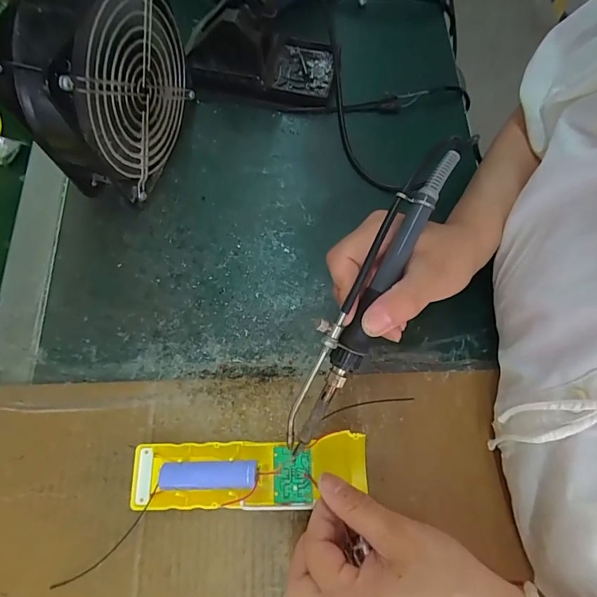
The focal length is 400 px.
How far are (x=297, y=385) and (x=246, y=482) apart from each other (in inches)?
3.14

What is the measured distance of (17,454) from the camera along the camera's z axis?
28.2 cm

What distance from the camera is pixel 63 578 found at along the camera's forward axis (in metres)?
0.261

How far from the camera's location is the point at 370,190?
36.9 cm

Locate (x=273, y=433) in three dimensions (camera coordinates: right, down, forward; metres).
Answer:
(-0.019, 0.101, 0.297)

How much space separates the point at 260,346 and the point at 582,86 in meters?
0.261

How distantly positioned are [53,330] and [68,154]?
13.6 cm

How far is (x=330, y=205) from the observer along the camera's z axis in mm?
367

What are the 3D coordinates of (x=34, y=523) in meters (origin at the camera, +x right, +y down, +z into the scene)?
(-0.181, 0.154, 0.271)

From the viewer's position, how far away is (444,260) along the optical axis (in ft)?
0.834

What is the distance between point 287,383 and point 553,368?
0.582 feet

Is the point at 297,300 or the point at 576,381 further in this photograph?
the point at 297,300

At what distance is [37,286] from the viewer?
323mm

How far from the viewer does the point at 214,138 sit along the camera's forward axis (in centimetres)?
37.2

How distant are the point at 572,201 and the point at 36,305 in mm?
385

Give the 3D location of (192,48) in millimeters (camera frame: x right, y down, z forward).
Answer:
(-94, -221, 348)

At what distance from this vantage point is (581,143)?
0.687 ft

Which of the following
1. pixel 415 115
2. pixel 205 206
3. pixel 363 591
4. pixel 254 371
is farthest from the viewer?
pixel 415 115

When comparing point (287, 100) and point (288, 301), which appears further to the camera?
point (287, 100)

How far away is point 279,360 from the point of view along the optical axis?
1.048ft

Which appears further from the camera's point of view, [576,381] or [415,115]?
[415,115]

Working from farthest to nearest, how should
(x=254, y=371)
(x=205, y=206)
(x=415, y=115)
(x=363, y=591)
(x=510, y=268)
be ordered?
(x=415, y=115), (x=205, y=206), (x=254, y=371), (x=510, y=268), (x=363, y=591)

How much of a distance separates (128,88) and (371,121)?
0.226 m
